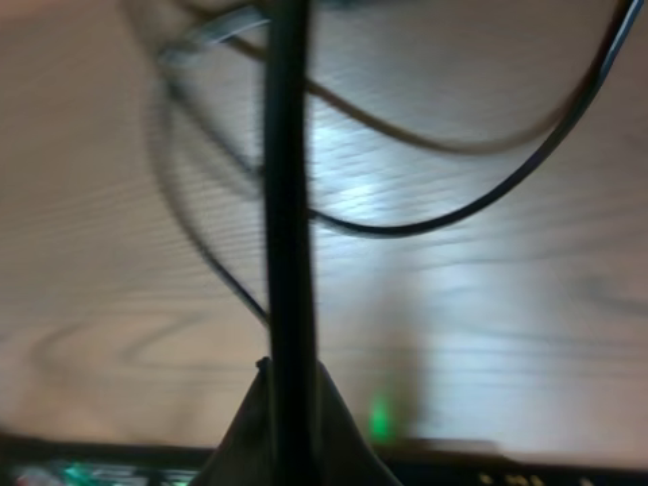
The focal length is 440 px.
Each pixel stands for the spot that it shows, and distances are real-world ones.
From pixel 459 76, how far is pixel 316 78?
52 millimetres

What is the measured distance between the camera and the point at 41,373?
0.398 m

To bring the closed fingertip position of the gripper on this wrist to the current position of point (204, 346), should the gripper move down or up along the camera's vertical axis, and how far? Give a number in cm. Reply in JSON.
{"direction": "down", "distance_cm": 4.1}

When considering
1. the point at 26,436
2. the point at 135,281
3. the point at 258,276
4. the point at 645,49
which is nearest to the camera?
the point at 645,49

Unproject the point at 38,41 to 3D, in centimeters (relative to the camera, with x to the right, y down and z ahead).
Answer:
(-12.2, -8.6, 17.5)

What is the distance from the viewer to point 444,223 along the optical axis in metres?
0.207

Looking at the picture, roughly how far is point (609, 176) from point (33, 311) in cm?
37.9

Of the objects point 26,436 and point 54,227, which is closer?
point 54,227

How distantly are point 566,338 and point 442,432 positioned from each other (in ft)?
0.446

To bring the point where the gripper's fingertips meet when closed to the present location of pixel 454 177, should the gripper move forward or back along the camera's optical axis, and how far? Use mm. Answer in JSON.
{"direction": "forward", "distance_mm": 96}

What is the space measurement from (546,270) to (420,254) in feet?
0.191

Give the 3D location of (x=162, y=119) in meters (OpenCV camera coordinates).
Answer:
(-0.073, -0.056, 0.192)

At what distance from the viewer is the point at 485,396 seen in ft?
0.972

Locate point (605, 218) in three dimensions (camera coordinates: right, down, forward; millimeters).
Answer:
(117, -11, 193)

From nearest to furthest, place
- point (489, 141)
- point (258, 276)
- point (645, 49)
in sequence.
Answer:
point (645, 49), point (489, 141), point (258, 276)

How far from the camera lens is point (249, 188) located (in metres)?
0.212

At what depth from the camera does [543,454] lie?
33.4 centimetres

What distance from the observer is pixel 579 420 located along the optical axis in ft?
0.973

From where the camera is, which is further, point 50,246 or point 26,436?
point 26,436

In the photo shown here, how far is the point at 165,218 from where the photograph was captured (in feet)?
0.766

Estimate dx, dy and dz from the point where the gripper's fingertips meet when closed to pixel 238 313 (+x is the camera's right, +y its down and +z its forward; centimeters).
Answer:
(-4.7, 1.2, 18.6)

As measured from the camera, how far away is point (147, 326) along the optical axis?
310 mm

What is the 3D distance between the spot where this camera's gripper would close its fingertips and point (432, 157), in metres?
0.127

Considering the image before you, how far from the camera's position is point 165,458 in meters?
0.482

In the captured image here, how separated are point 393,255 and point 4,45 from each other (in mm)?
204

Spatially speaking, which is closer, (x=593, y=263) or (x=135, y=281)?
(x=593, y=263)

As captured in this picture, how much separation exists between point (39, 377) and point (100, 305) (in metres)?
0.180
